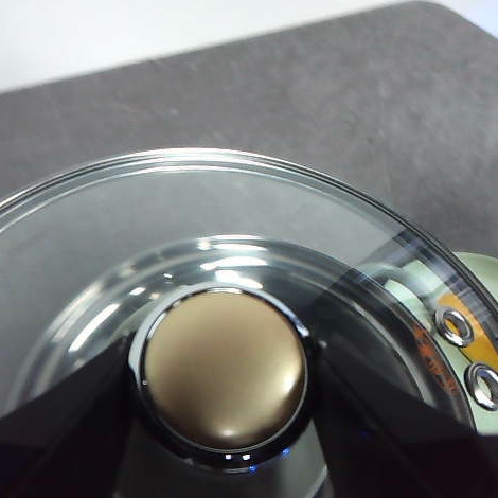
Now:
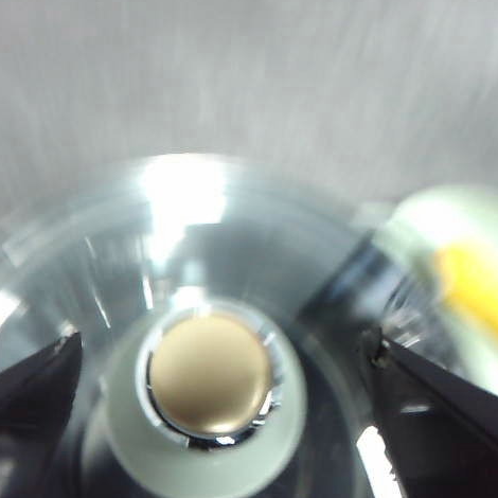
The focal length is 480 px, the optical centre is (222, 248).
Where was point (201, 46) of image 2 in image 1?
[237, 110]
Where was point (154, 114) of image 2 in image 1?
hidden
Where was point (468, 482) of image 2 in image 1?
on the gripper
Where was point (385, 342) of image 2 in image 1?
on the gripper
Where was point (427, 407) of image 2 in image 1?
on the gripper
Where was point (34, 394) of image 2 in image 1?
on the gripper
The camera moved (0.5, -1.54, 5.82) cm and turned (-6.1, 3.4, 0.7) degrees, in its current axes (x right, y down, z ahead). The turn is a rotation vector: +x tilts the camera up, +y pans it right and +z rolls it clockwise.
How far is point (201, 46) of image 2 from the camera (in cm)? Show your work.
Match in image 1: (237, 110)
Lens distortion: small
With the camera's turn undone = (237, 110) rotated by (6.1, -3.4, -0.7) degrees = (206, 53)
Shift in y = 53 - 46 = 7 px, too small to triangulate
Estimated depth ≈ 57.2 cm
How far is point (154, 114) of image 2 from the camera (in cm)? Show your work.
Match in image 1: hidden, so can't triangulate
Estimated depth ≈ 50.5 cm
